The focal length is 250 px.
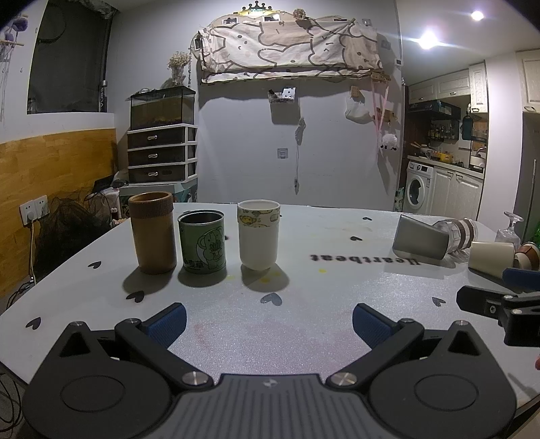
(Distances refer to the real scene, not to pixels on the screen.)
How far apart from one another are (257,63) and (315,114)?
1.347 ft

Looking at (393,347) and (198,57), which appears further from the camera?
(198,57)

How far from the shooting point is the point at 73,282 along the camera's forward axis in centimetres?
33.0

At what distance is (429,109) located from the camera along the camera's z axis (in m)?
2.251

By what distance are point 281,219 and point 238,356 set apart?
44.3 centimetres

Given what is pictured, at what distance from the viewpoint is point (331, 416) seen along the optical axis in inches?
1.84

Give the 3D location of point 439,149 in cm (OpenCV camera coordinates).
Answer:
(230.8, -132.8, 267.0)

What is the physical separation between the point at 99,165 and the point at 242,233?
1.254 metres

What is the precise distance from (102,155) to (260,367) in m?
1.452

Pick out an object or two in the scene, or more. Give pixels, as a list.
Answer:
- glass fish tank [163,108]
- patterned band [258,217]

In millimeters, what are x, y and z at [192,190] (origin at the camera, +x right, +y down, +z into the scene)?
(-408, -297, 1272)

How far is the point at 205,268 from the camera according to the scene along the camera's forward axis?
1.246 feet

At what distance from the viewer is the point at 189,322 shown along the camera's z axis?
0.278 meters

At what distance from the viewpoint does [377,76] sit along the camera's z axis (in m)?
0.995

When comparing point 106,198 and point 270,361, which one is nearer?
point 270,361

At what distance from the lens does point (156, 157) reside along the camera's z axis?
1074mm

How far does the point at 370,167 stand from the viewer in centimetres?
124.5
